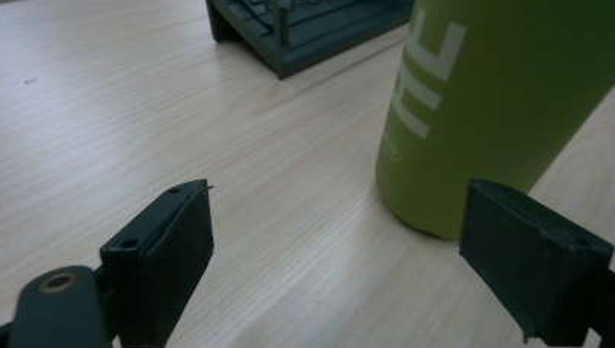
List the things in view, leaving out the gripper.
green cylindrical container, dark rack or tray, tabletop
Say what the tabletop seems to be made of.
It seems to be made of light-coloured wood or a wood-look laminate.
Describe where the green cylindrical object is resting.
The green cylindrical object is standing on the light tabletop.
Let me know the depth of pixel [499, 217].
7.8 centimetres.
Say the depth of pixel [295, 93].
24.9 centimetres.
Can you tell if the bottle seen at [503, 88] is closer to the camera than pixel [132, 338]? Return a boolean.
False
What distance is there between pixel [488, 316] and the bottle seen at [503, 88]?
9.3 centimetres.
